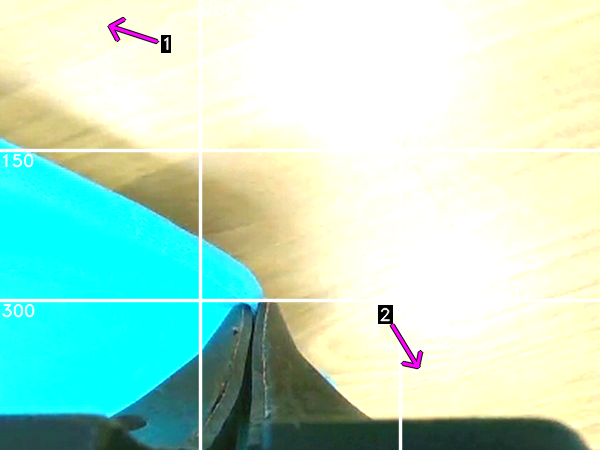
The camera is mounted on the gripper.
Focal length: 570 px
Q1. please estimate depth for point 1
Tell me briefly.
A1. 19 centimetres, roughly.

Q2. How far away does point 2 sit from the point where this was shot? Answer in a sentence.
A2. I'd say 21 centimetres.

